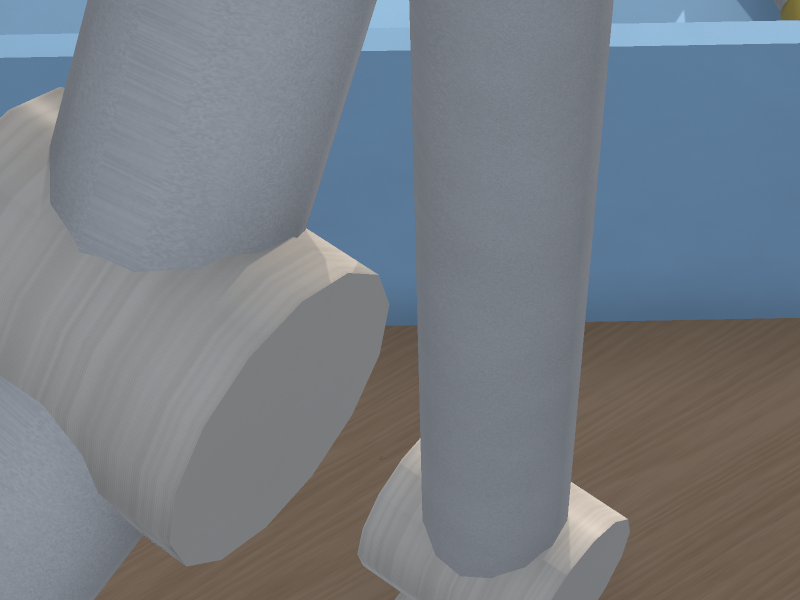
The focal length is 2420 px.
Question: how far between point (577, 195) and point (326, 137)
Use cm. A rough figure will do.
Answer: 18 cm

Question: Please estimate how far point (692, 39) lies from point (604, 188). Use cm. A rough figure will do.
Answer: 8 cm

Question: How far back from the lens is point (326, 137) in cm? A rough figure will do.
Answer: 39 cm

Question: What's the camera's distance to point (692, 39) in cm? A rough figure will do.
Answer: 80 cm

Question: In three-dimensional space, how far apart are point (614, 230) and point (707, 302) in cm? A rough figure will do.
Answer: 6 cm

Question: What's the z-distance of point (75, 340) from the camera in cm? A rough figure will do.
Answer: 39 cm

